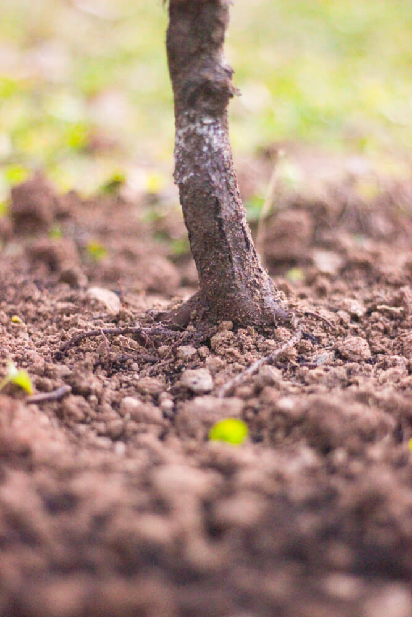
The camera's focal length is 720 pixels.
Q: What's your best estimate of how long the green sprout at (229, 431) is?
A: 23 millimeters
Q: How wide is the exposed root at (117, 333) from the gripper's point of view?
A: 6 millimeters
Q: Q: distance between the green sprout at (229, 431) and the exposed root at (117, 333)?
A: 159 millimeters
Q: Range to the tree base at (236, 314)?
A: 537 millimeters
